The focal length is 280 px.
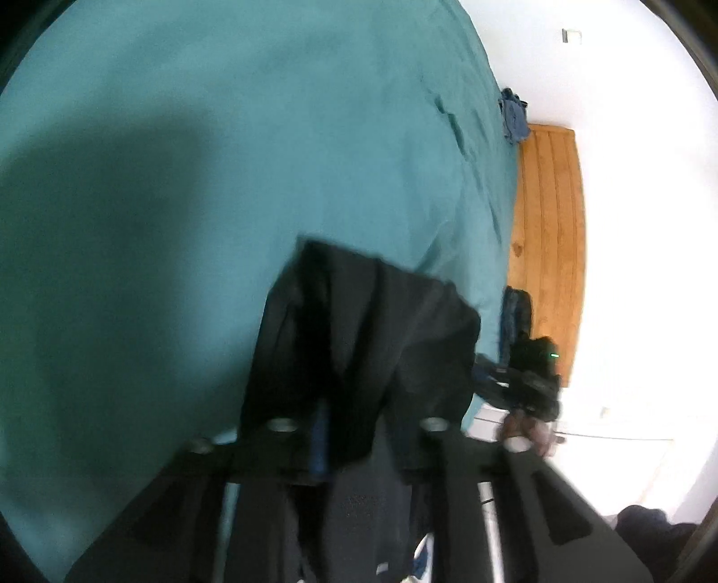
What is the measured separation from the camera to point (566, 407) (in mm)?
1188

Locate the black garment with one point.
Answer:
[359,322]

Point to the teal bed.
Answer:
(225, 156)

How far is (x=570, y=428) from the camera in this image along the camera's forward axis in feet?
3.807
